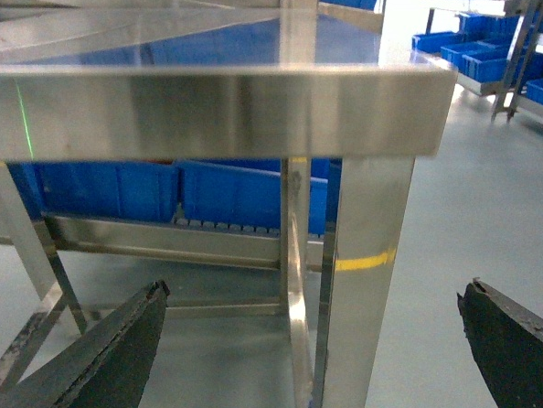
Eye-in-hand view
Point to a desk leg, then give the depth in inches.
Answer:
(364,284), 9.1 in
is the point at (356,334) nearer to camera compared to the point at (120,402)
True or false?
Answer:
false
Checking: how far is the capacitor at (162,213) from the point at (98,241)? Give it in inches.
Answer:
This photo doesn't show any capacitor.
camera distance: the point at (379,305) less than the point at (162,314)? True or false?
Answer:
false
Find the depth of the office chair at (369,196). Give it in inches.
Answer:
I can't spot any office chair.
